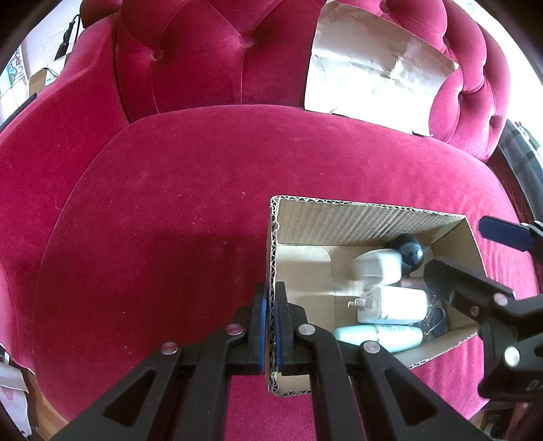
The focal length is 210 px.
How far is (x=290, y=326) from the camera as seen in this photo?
0.084 meters

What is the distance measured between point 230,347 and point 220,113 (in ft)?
1.190

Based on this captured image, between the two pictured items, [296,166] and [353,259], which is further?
[296,166]

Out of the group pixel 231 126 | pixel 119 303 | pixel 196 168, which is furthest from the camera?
pixel 231 126

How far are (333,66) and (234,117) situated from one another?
0.685 ft

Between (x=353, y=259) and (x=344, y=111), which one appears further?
(x=344, y=111)

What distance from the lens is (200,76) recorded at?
29.5cm

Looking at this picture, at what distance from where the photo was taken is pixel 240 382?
0.131 metres

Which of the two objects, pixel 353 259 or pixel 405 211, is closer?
pixel 405 211

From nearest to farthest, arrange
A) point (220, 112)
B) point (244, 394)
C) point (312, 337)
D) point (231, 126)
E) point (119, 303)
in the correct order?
point (312, 337)
point (244, 394)
point (119, 303)
point (231, 126)
point (220, 112)

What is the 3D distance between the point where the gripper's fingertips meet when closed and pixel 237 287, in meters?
0.048

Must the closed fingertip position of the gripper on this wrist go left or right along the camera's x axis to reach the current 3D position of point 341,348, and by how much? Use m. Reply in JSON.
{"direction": "right", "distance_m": 0.030}

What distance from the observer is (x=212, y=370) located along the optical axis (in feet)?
0.187

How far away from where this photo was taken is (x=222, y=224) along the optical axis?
0.657 ft

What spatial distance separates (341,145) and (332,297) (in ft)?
0.734

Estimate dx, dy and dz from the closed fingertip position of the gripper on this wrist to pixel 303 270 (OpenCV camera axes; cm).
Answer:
(3.2, -0.3, 4.9)

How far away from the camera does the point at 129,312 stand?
5.87 inches

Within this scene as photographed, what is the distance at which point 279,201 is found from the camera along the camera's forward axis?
0.135 metres

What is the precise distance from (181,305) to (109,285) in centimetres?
8.5

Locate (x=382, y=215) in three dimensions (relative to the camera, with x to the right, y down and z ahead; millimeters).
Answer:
(90, -15, 143)

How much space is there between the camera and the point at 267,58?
274 millimetres

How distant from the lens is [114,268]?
16.9 cm

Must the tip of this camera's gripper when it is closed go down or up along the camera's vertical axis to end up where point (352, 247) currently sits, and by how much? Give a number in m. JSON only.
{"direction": "up", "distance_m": 0.022}

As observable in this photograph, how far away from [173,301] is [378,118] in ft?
1.489

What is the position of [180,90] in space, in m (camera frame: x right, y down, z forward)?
(-0.172, -0.286, 0.313)

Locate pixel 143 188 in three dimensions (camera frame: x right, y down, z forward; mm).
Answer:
(-155, -58, 222)
